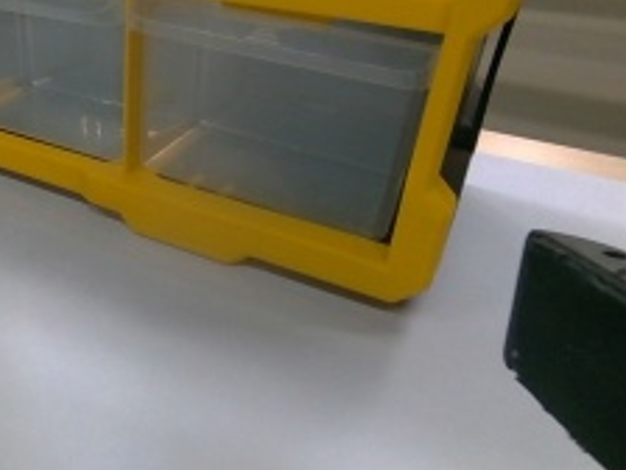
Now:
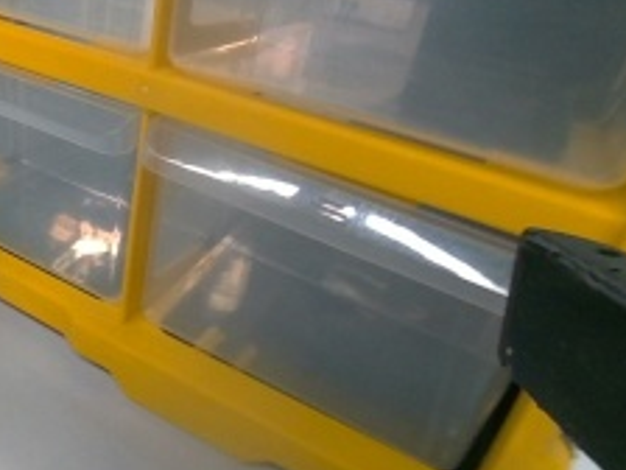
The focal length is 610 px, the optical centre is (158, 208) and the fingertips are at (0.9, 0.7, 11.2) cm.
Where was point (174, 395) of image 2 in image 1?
[173, 221]
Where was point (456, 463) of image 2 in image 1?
[382, 227]
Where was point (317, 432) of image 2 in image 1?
[282, 226]
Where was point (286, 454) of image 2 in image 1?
[261, 245]
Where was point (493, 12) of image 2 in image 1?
out of view
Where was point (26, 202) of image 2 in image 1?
[40, 109]
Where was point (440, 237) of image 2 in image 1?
[350, 41]
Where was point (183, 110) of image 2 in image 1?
out of view
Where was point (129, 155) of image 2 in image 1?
[119, 24]
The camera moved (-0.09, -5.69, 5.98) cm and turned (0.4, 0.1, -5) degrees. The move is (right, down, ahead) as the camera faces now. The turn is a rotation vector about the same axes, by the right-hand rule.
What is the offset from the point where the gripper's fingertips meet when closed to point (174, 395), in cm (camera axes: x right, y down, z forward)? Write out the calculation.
In image 1: (173, 221)
Lens distortion: small
Without the rotation = (173, 221) rotated by (-0.4, -0.1, 5) degrees = (171, 226)
Shift in y = 226 − 395 = -169 px
Pixels from centre = 226 − 208 = 18 px
Depth = (focal length × move down − pixels from centre × move ahead) / shift = (610 × (-5.69) − 18 × 5.98) / (-169) = (-3470.9 − 107.64) / (-169) = -3578.54 / (-169) = 21.2 cm
Right of the camera = (x − centre x) × depth / focal length = (174 − 158) × 21.2 / 610 = 0.6 cm
Down from the camera = (y − centre y) × depth / focal length = (395 − 208) × 21.2 / 610 = 6.5 cm
From the fingertips = (right, down, depth) − fingertips = (0.6, 6.5, 21.2) − (0.9, 0.7, 11.2) = (-0.3, 5.8, 10.0) cm
Is that point where the fingertips would close? no
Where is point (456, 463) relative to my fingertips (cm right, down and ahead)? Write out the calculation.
In image 1: (382, 227)
Lens distortion: small
Without the rotation = (382, 227) rotated by (-0.4, -0.1, 5) degrees = (378, 251)
Shift in y = 251 − 463 = -212 px
Pixels from centre = 251 − 208 = 43 px
Depth = (focal length × move down − pixels from centre × move ahead) / shift = (610 × (-5.69) − 43 × 5.98) / (-212) = (-3470.9 − 257.14) / (-212) = -3728.04 / (-212) = 17.6 cm
Right of the camera = (x − centre x) × depth / focal length = (456 − 158) × 17.6 / 610 = 8.6 cm
Down from the camera = (y − centre y) × depth / focal length = (463 − 208) × 17.6 / 610 = 7.4 cm
From the fingertips = (right, down, depth) − fingertips = (8.6, 7.4, 17.6) − (0.9, 0.7, 11.2) = (7.7, 6.7, 6.4) cm
Is that point where the fingertips would close? no
